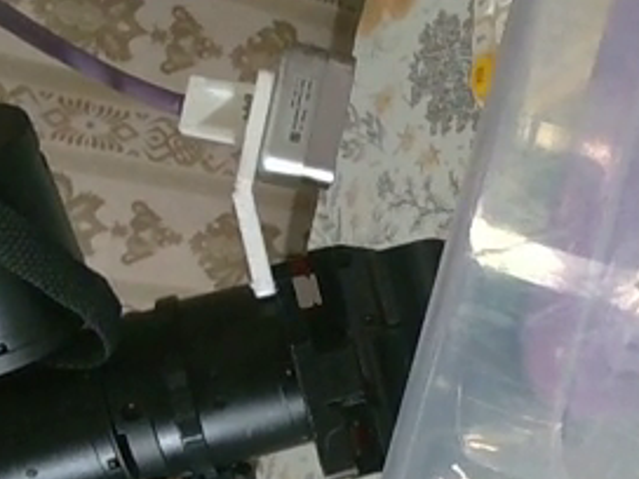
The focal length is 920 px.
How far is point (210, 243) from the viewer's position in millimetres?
717

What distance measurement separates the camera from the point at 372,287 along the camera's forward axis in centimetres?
24.9

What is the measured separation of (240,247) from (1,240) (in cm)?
48.2

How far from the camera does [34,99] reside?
643mm

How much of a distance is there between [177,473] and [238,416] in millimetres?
28

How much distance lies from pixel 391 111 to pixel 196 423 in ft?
1.096

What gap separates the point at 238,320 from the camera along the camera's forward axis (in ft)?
0.920

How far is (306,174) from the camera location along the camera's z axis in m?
0.282

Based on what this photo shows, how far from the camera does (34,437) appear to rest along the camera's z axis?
0.901 feet

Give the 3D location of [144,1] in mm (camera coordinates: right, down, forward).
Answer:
(-117, -161, 654)

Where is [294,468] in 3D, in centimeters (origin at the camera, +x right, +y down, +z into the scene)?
(-1.6, 15.5, 62.1)

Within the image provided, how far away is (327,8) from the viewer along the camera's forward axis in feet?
2.314

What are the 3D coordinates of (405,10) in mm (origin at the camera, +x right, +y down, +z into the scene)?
(54, -141, 574)

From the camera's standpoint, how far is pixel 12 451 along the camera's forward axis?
27.5 cm

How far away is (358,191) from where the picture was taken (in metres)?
0.596
